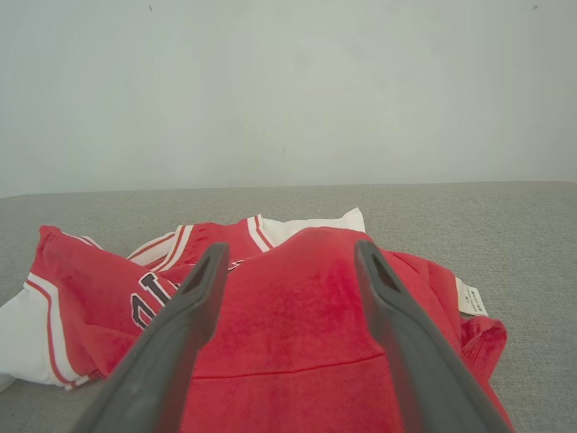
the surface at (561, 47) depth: 44.8cm
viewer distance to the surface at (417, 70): 50.1cm
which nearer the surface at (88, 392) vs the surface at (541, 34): the surface at (88, 392)
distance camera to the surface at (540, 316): 22.2cm
